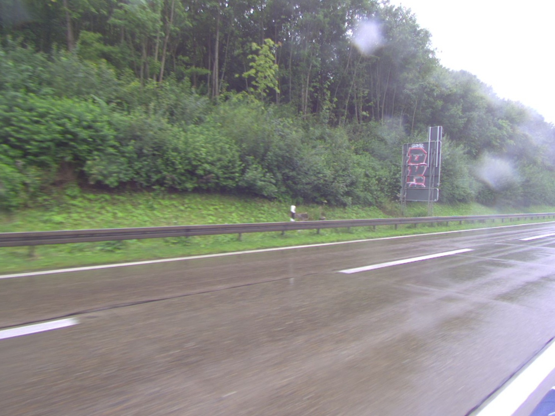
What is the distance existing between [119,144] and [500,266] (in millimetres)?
13220

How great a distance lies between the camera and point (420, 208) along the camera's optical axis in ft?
92.0

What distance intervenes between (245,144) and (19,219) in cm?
1003

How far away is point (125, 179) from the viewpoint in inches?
557

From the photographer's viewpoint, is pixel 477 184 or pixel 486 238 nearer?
pixel 486 238

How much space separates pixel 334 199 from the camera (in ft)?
71.8

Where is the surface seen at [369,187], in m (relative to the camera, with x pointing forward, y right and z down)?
(25.23, 6.11, -1.33)

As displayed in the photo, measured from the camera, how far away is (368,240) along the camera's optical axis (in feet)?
50.4

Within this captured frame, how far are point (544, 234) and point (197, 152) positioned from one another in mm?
17058

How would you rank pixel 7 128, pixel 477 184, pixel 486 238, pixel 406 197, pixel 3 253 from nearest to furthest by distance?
pixel 3 253
pixel 7 128
pixel 486 238
pixel 406 197
pixel 477 184

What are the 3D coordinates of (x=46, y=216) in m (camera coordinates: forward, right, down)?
(11.44, -7.20, 0.24)

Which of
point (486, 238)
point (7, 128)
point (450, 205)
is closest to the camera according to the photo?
point (7, 128)

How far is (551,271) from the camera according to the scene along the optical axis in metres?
8.48

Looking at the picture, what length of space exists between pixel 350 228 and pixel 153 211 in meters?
8.30

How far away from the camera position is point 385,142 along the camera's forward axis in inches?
1243

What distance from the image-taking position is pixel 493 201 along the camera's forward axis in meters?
39.5

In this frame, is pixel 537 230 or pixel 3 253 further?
pixel 537 230

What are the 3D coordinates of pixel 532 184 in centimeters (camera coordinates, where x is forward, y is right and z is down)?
(4524, 2986, -265)

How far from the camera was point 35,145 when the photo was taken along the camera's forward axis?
12.4 metres

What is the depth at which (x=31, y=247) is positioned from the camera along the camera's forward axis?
10049 mm

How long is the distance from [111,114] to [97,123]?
3.81 feet

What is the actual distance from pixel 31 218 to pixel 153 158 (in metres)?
5.25

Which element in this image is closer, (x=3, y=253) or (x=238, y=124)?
(x=3, y=253)
